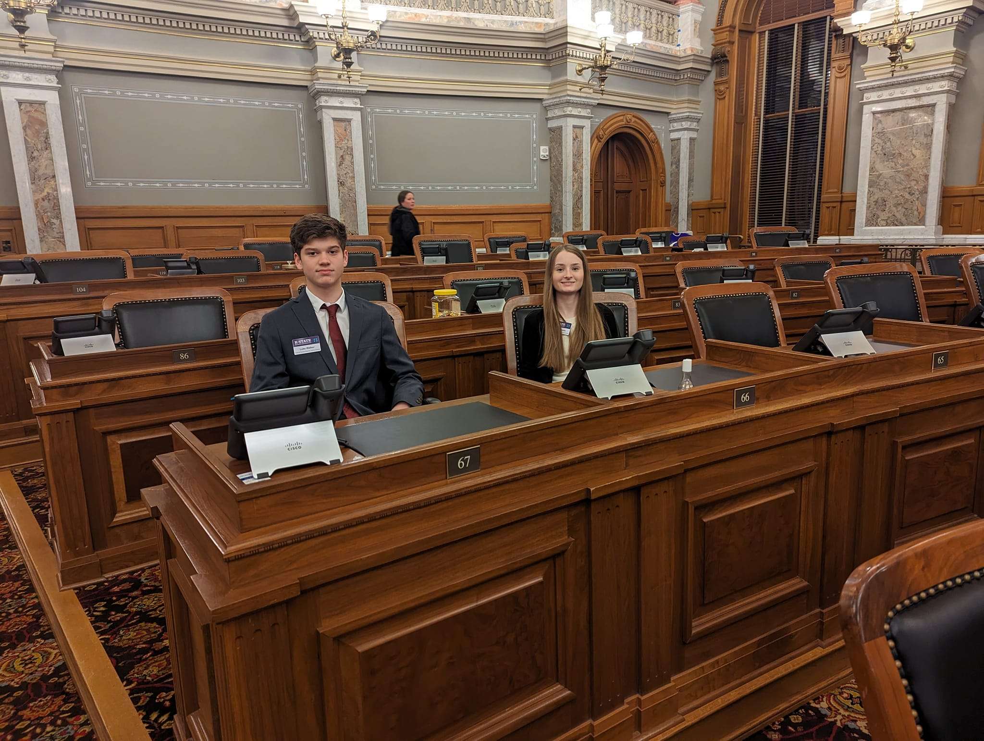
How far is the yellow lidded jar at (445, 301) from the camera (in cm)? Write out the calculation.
Opposite edges: (431, 303), (460, 303)
True size ≈ 14.8 cm
Size in pixels = 460 − 431 = 29 px
Focal length ≈ 670 px
Depth = focal length × true size / size in pixels = 670 × 14.8 / 29 = 341.9 cm
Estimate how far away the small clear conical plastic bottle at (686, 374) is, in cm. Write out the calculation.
Opposite edges: (686, 358), (686, 390)
True size ≈ 8.5 cm
Size in pixels = 390 − 358 = 32 px
Depth = focal length × true size / size in pixels = 670 × 8.5 / 32 = 178.0 cm
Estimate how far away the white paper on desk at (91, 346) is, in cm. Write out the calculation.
Opposite edges: (61, 348), (114, 342)
True size ≈ 19.3 cm
Size in pixels = √((114 − 61)² + (348 − 342)²) = 53 px
Depth = focal length × true size / size in pixels = 670 × 19.3 / 53 = 244.0 cm
